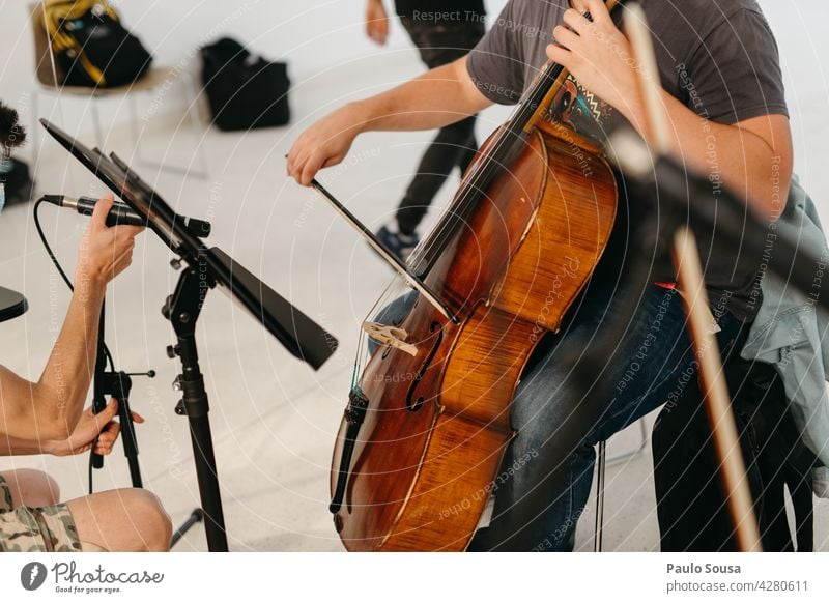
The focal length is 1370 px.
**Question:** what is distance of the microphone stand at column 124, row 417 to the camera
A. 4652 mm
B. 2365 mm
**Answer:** B

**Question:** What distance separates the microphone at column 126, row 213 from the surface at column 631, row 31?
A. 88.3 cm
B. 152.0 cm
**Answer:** A

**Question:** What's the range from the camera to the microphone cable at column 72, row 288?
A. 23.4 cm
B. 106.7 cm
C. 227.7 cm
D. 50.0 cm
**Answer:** C

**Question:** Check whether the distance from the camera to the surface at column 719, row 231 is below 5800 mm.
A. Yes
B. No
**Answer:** A

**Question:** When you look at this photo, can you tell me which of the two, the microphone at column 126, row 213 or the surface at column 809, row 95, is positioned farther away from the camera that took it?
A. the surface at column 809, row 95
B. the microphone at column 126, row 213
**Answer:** A

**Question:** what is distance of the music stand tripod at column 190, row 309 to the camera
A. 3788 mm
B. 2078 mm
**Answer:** B

